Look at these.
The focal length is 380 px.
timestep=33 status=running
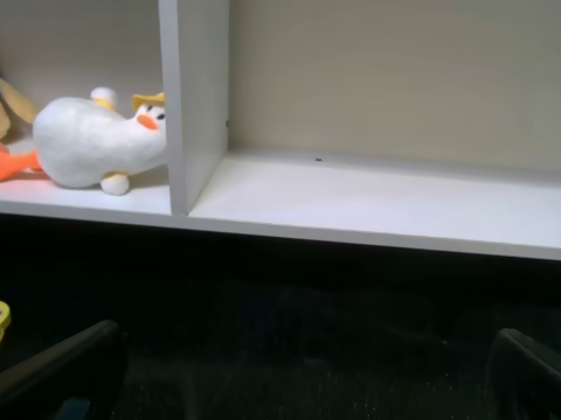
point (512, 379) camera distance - 82 millimeters
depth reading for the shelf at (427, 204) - 362 millimeters
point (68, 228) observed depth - 469 millimeters
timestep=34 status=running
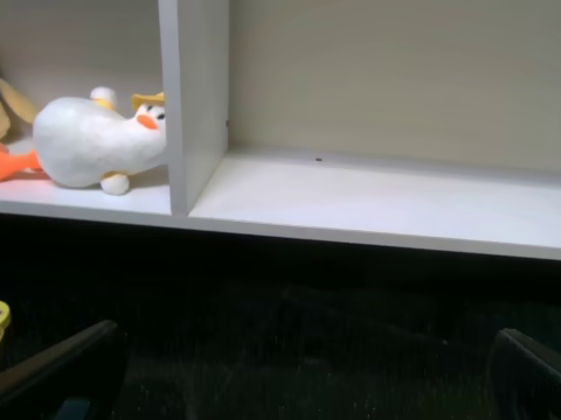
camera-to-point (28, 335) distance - 316 millimeters
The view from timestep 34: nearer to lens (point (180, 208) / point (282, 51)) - Point (180, 208)
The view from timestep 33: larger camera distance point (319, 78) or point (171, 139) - Point (319, 78)
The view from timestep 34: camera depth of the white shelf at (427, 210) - 351 millimeters
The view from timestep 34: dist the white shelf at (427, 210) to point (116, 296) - 299 millimeters
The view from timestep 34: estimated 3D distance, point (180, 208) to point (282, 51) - 231 millimeters
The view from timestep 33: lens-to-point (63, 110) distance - 314 millimeters
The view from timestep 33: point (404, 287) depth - 392 millimeters
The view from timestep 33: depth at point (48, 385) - 71 millimeters
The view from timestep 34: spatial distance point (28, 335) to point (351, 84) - 396 millimeters
